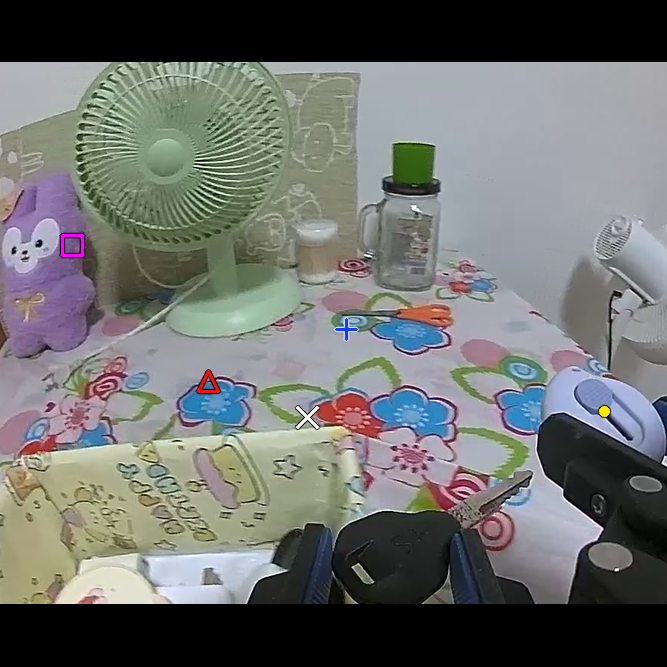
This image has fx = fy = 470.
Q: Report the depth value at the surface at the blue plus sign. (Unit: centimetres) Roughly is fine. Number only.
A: 51
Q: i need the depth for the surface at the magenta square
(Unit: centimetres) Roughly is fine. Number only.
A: 50
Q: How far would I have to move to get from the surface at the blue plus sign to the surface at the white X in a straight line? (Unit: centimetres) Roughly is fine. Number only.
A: 16
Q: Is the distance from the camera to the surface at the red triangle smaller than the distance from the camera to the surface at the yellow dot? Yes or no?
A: no
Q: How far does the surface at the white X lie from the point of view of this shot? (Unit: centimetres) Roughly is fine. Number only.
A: 37
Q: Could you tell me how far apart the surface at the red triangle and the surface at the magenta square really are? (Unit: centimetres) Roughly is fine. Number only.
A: 27
